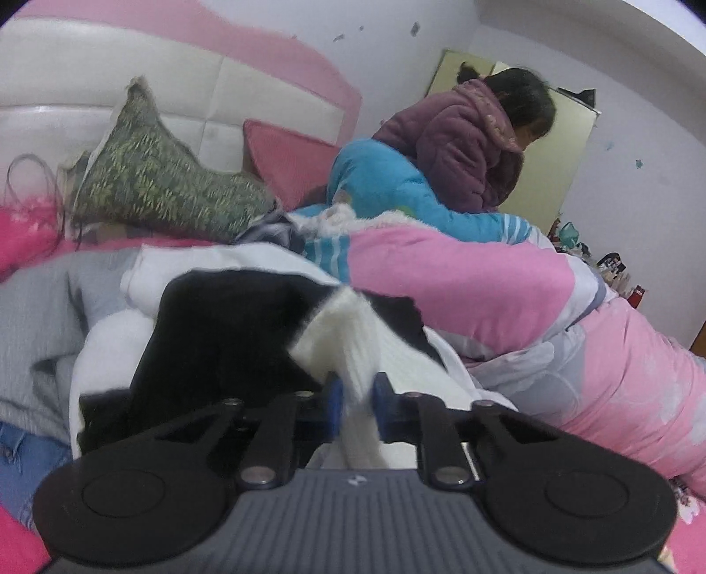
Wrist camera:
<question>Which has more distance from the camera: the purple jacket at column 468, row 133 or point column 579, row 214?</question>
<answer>Point column 579, row 214</answer>
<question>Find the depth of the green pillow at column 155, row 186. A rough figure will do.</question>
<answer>~460 mm</answer>
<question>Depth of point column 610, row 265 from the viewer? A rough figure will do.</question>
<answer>~1759 mm</answer>
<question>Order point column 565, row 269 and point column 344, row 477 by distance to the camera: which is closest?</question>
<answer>Point column 344, row 477</answer>
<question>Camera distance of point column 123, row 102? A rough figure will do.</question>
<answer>~405 mm</answer>
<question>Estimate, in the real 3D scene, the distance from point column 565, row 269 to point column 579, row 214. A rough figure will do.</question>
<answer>~1969 mm</answer>
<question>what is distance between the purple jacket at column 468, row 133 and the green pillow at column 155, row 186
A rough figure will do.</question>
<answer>~600 mm</answer>
